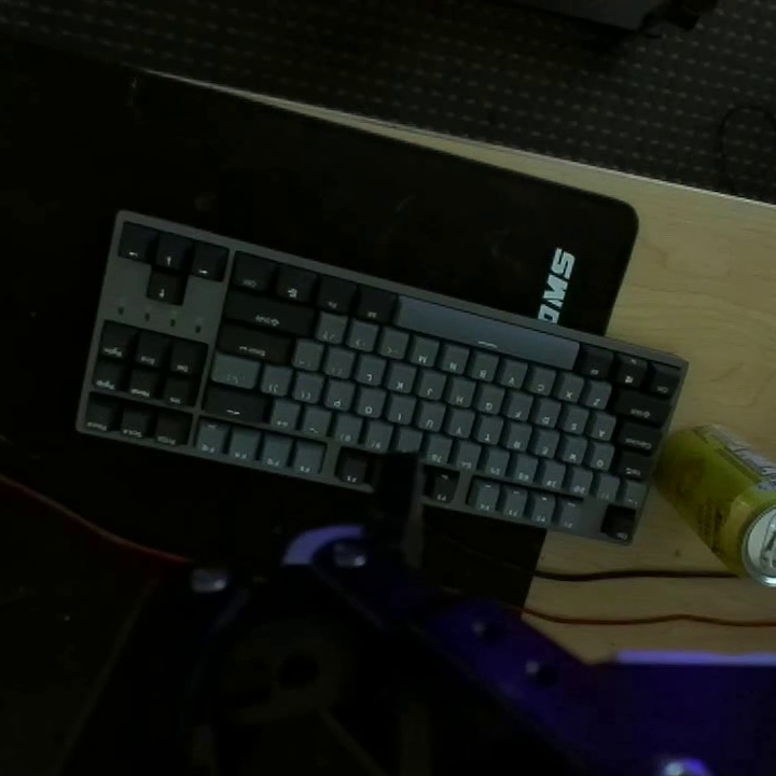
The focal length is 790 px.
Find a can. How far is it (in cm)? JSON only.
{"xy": [735, 489], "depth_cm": 46.4}
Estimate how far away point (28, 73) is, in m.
0.44
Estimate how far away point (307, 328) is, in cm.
47.0
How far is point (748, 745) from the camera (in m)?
0.08
